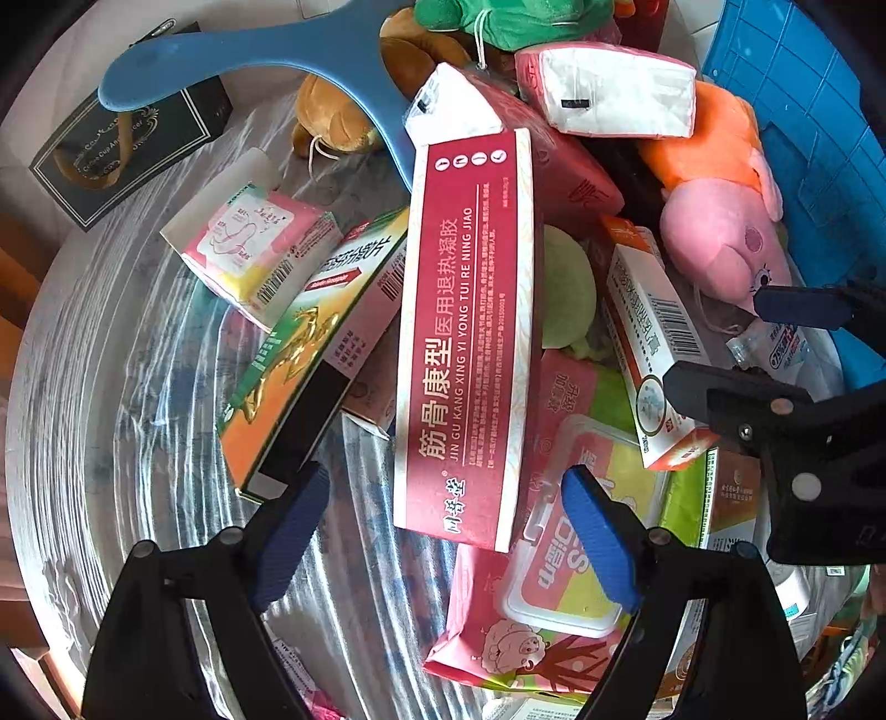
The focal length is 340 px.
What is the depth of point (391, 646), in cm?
13.4
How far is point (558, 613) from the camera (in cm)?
10.7
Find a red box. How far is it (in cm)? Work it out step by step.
Location: (465, 343)
Edge pixels: (400, 333), (538, 341)
Size in the image = sqrt((538 - 400)^2 + (341 - 333)^2) = 138 px
Real size ≈ 4.4 cm
Distance = focal length * real size / size in the image = 340 * 4.4 / 138 = 10.8 cm
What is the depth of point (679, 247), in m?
0.17
